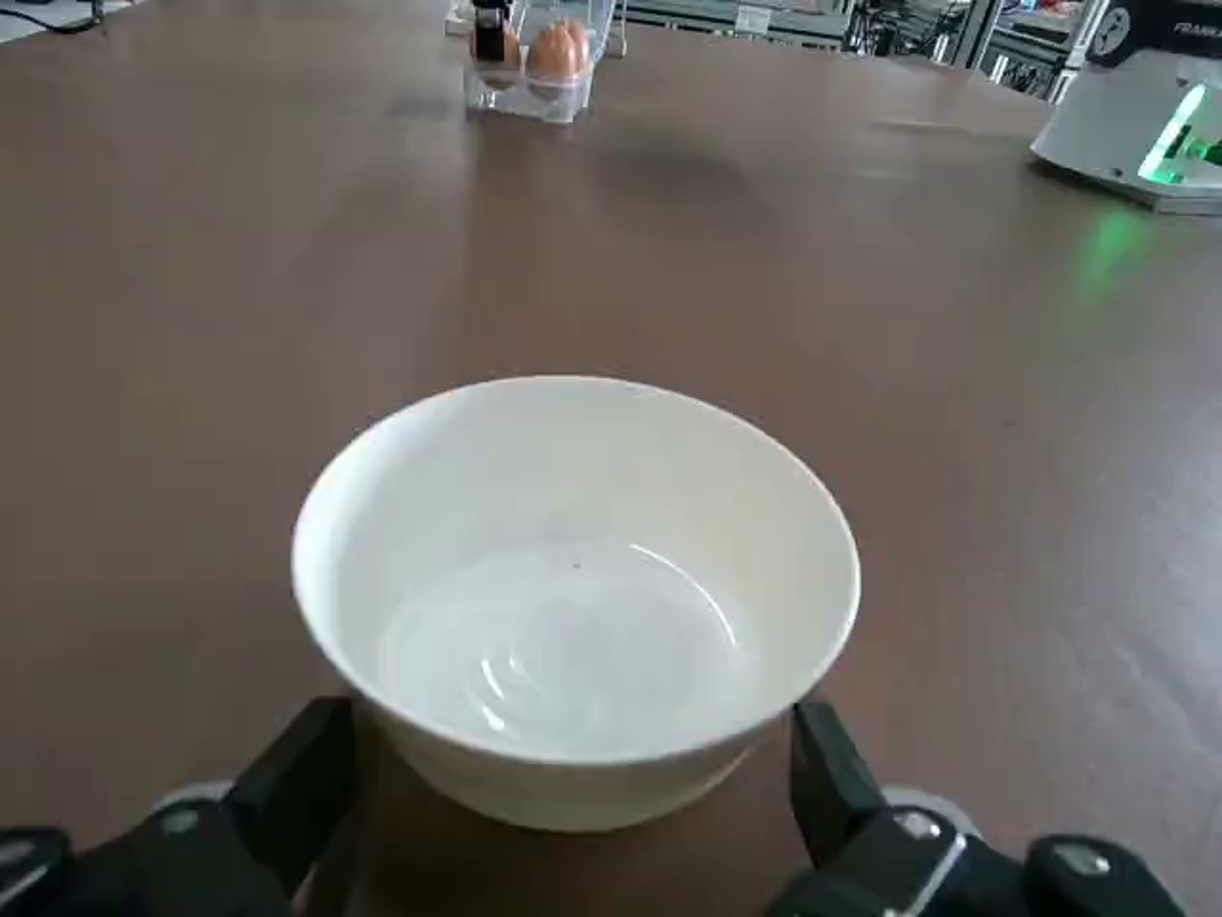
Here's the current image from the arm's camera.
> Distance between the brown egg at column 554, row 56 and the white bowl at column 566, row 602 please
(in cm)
56.1
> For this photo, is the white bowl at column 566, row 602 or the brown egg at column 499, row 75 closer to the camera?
white bowl
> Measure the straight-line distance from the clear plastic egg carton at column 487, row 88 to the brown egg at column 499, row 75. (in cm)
1.5
